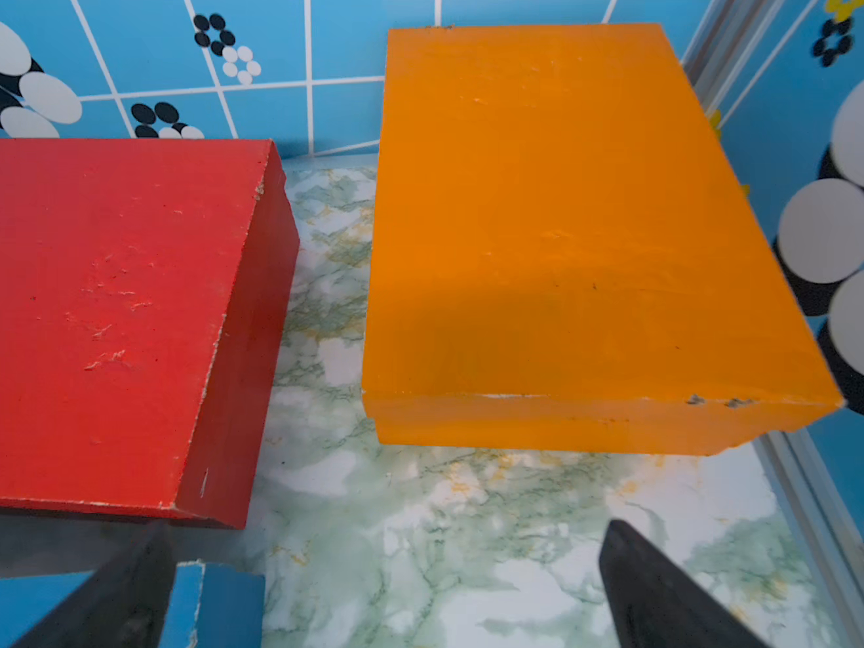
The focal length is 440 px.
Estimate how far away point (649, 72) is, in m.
0.364
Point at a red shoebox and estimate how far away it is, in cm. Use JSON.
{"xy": [4, 332], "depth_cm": 26.3}
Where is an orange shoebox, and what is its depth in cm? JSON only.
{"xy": [585, 316], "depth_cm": 25.6}
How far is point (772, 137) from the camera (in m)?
0.393
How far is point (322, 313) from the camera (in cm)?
39.6
